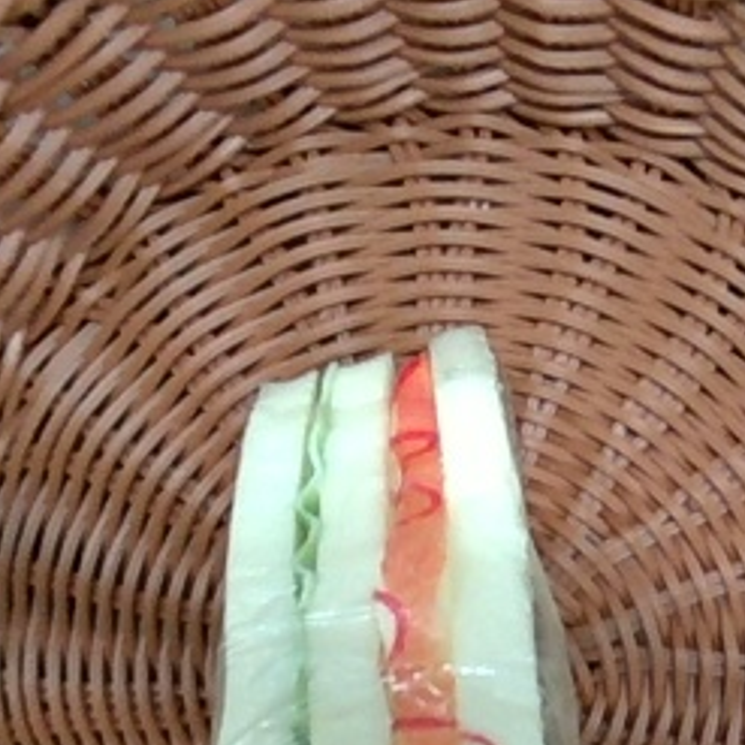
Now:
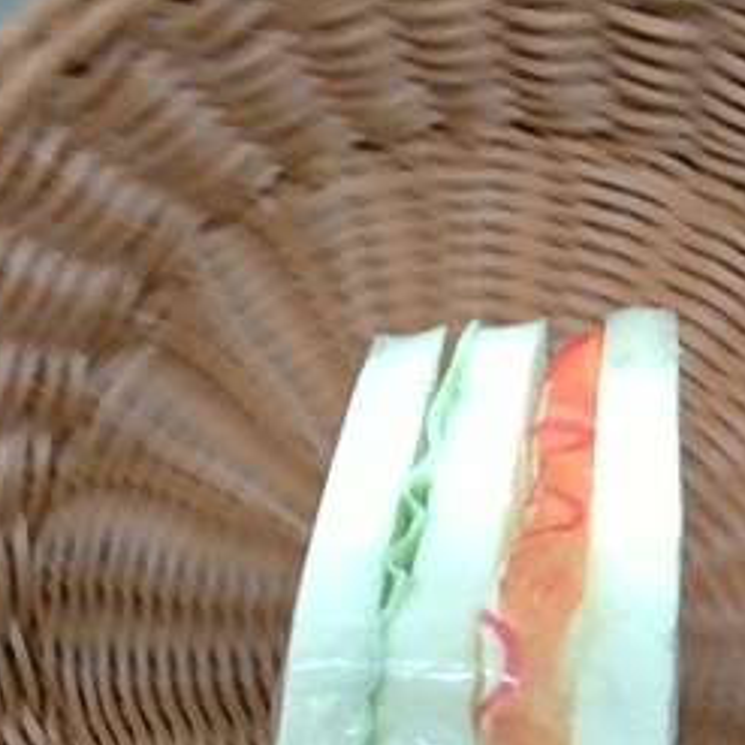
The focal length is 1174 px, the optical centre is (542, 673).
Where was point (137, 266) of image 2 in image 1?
[81, 240]
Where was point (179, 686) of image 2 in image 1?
[111, 694]
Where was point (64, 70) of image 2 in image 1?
[8, 20]
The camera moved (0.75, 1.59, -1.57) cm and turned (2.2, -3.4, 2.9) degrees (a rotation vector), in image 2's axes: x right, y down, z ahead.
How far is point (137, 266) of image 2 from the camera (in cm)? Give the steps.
Same point in image 1: (81, 240)
Lens distortion: small
Without the rotation = (81, 240) rotated by (-2.2, 3.4, -2.9) degrees = (146, 320)
Shift in y = 320 - 266 = 54 px
Pixels from centre = 320 - 673 = -353 px
Depth = (focal length * move down - pixels from centre * move ahead) / shift = (1174 * 1.59 - (-353) * (-1.57)) / 54 = (1866.66 - 554.21) / 54 = 1312.45 / 54 = 24.3 cm
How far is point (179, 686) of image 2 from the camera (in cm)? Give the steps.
Same point in image 1: (111, 694)
Lens distortion: small
Without the rotation = (111, 694) rotated by (-2.2, 3.4, -2.9) degrees = (190, 758)
Shift in y = 758 - 686 = 72 px
Pixels from centre = 758 - 673 = 85 px
Depth = (focal length * move down - pixels from centre * move ahead) / shift = (1174 * 1.59 - 85 * (-1.57)) / 72 = (1866.66 - (-133.45)) / 72 = 2000.11 / 72 = 27.8 cm
